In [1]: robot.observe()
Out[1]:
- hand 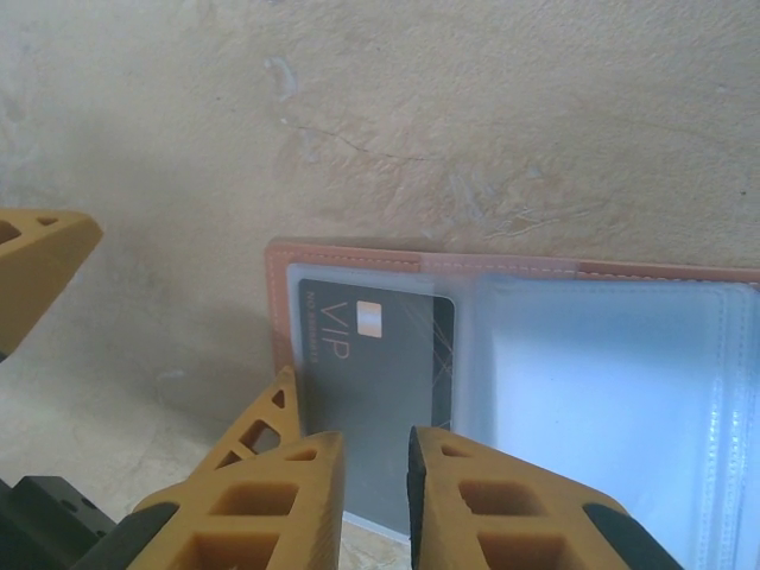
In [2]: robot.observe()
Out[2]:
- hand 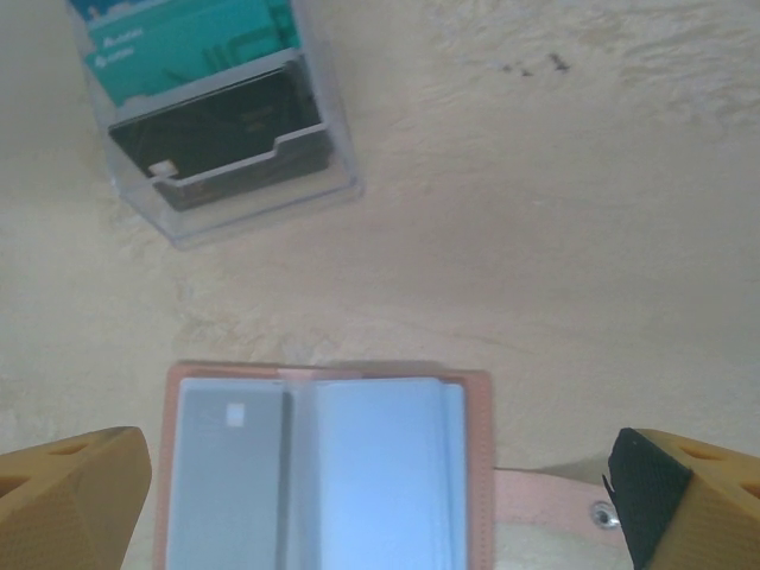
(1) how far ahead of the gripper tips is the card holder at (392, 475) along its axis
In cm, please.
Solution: 8
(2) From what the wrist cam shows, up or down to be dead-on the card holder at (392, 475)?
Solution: down
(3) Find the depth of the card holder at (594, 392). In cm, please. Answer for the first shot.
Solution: 12
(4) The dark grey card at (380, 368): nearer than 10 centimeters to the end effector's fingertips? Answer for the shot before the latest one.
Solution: yes
